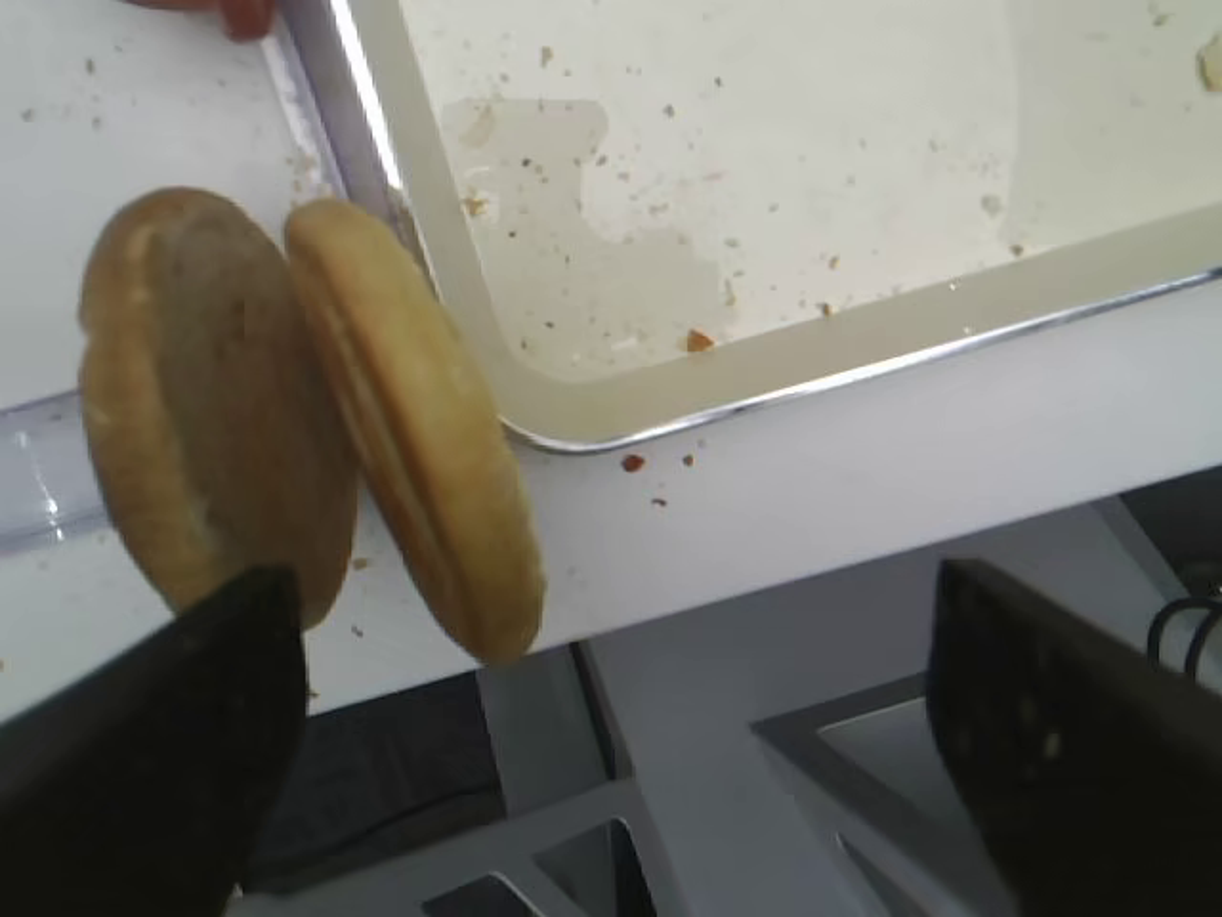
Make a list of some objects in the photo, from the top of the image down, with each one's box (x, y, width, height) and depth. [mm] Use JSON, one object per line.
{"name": "white tray", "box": [286, 0, 936, 451], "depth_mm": 225}
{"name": "brown bread bun", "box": [80, 189, 277, 438], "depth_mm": 152}
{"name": "brown bread bun", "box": [286, 201, 258, 460], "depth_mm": 139}
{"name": "clear plastic object", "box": [0, 392, 107, 162], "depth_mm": 233}

